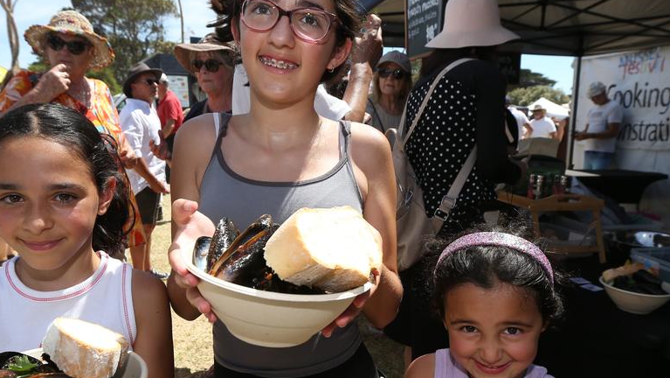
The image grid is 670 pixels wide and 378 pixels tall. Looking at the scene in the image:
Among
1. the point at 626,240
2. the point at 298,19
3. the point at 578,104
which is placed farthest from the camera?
the point at 578,104

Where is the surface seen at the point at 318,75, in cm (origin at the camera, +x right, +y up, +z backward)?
(-6, 39, -147)

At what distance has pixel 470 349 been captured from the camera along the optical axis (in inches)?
61.5

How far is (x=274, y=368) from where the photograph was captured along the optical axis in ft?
4.80

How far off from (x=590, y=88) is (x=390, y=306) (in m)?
9.43

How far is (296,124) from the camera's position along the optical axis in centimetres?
157

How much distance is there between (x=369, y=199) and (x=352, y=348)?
54 cm

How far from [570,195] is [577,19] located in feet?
16.9

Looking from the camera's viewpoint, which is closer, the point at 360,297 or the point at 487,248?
the point at 360,297

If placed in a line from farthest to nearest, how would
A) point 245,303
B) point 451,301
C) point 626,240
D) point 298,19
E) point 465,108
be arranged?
point 626,240, point 465,108, point 451,301, point 298,19, point 245,303

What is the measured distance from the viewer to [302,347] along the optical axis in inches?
58.5

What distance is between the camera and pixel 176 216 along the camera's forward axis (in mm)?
1207

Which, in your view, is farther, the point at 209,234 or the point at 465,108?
the point at 465,108

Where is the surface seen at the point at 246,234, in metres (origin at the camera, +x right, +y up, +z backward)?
(-0.22, -0.11, -1.09)

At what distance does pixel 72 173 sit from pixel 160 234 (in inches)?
300

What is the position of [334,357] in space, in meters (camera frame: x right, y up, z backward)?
(0.00, -0.57, -1.53)

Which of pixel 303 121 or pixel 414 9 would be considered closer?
pixel 303 121

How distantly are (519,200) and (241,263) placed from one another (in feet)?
13.9

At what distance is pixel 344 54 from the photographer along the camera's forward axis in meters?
1.62

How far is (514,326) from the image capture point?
1.58 m

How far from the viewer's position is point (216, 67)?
409cm

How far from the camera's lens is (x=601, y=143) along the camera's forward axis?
30.0ft

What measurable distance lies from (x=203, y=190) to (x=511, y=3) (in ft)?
22.5
